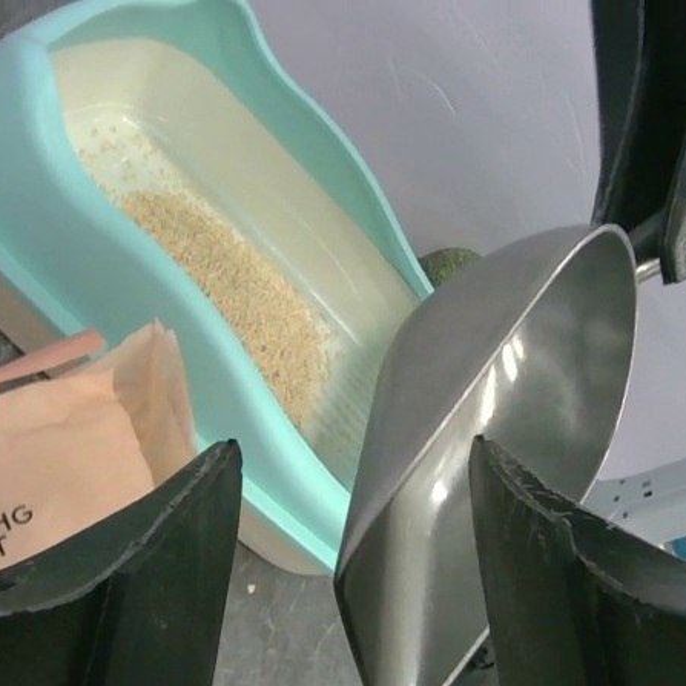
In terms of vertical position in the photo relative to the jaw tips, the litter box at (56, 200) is further up.
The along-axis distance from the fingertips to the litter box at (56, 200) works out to 22.8 cm.
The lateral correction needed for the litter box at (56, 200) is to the left.
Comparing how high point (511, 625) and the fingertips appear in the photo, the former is lower.
